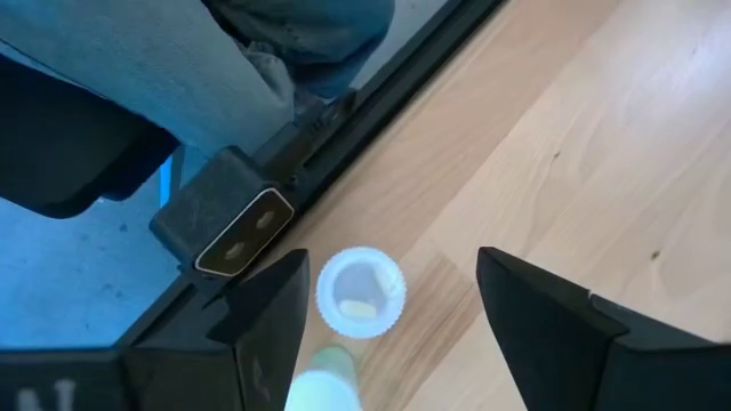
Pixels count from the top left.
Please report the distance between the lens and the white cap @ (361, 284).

5.0 in

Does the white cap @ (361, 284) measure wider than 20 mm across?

yes

